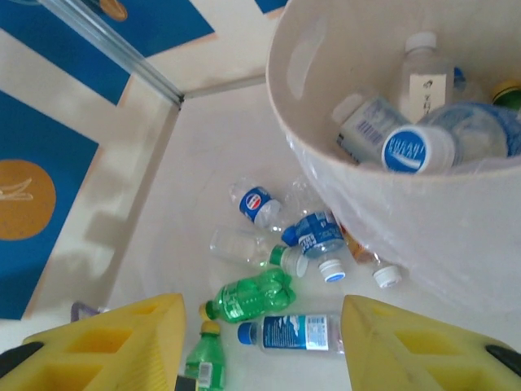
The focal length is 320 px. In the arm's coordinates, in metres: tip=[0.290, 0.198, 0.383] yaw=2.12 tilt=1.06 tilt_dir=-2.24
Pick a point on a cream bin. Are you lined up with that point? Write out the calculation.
Cream bin: at (280, 90)
Where the gripper would land if lowered vertically: (427, 353)
Gap right in the picture: about -0.034 m
Gap up in the picture: about 0.180 m
Picture right, in the arm's axes = (cos(yaw), sin(yaw)) = (cos(2.12), sin(2.12)) = (-0.522, 0.853)
Picture up, in the arm's axes = (-sin(yaw), cos(yaw)) = (-0.853, -0.522)
Move = gap right * picture right + gap up * picture up = -0.034 * (-0.522, 0.853) + 0.180 * (-0.853, -0.522) = (-0.136, -0.123) m
New position = tip + move = (0.290, 0.198) + (-0.136, -0.123) = (0.154, 0.075) m
Length of the move = sqrt((-0.136)^2 + (-0.123)^2) = 0.183 m
Lined up (within 0.02 m)? 0.183 >= 0.02, so no
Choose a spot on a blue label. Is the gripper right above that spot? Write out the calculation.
Blue label: at (297, 332)
Where the gripper would land if lowered vertically: (427, 353)
Gap right in the picture: about -0.141 m
Gap up in the picture: about 0.025 m
Picture right, in the arm's axes = (cos(yaw), sin(yaw)) = (cos(2.12), sin(2.12)) = (-0.522, 0.853)
Picture up, in the arm's axes = (-sin(yaw), cos(yaw)) = (-0.853, -0.522)
Move = gap right * picture right + gap up * picture up = -0.141 * (-0.522, 0.853) + 0.025 * (-0.853, -0.522) = (0.052, -0.133) m
New position = tip + move = (0.290, 0.198) + (0.052, -0.133) = (0.342, 0.065) m
Length of the move = sqrt(0.052^2 + (-0.133)^2) = 0.143 m
Lined up (within 0.02 m)? 0.143 >= 0.02, so no
